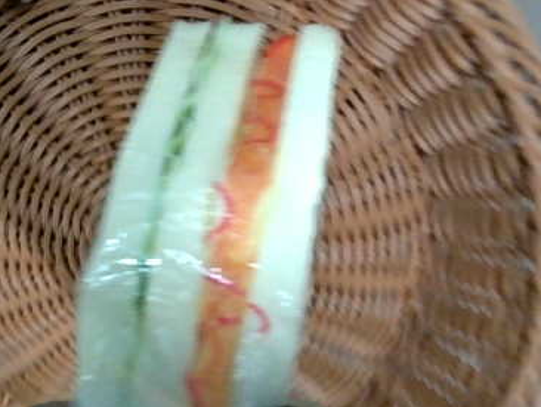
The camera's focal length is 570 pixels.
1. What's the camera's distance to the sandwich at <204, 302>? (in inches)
5 inches
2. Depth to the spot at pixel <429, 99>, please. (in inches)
8 inches
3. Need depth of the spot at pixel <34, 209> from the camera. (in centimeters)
23 centimeters
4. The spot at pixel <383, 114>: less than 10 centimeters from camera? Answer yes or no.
no
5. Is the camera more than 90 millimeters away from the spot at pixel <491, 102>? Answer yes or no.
yes
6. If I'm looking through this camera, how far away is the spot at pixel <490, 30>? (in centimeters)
17 centimeters
